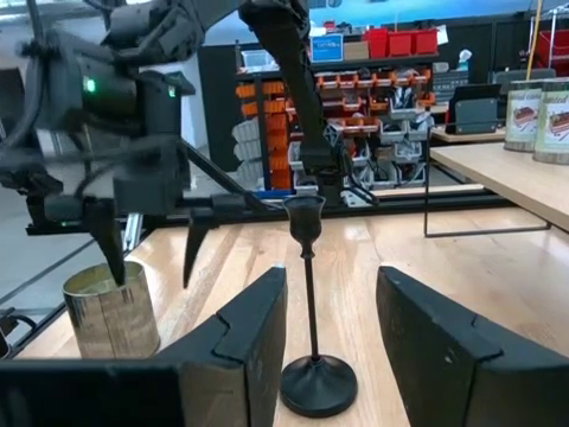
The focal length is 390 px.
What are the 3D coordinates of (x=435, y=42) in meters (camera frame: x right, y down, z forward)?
(0.859, -0.973, 2.153)

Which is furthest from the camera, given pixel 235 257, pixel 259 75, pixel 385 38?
pixel 259 75

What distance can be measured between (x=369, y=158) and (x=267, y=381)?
7.776 ft

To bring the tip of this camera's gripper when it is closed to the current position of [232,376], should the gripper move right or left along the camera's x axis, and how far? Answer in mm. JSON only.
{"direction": "left", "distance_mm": 20}

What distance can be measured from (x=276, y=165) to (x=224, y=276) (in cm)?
233.8

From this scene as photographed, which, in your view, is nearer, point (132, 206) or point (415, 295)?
point (415, 295)

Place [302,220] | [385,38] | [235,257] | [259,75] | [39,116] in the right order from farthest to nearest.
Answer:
[259,75] > [385,38] > [235,257] > [39,116] > [302,220]

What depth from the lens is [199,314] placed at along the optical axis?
459 millimetres

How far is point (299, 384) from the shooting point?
0.320 m

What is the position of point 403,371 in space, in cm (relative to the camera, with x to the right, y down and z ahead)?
(2.7, 3.5, 8.5)

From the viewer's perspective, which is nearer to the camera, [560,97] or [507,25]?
[560,97]

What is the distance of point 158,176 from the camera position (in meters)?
0.315

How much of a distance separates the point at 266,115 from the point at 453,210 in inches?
86.00

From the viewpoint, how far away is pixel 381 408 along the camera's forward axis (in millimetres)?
303

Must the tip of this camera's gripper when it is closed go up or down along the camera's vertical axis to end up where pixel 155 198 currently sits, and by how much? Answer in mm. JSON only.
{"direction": "up", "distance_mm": 31}

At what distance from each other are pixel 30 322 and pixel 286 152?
2.409 m

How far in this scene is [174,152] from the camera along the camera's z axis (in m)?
0.336

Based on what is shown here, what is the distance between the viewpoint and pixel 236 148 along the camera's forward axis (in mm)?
2983

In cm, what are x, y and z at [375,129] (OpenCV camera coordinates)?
(54.6, -50.2, 229.6)

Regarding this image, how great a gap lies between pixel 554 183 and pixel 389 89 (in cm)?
203.9

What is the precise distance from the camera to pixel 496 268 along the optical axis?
1.660 feet

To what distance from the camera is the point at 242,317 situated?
0.073 m

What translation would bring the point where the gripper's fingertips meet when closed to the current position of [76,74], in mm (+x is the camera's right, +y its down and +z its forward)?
(-166, -122, 175)

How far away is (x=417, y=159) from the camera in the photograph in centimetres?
227.6

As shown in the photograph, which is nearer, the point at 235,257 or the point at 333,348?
the point at 333,348

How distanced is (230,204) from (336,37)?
2.074 m

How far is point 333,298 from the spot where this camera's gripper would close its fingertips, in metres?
0.374
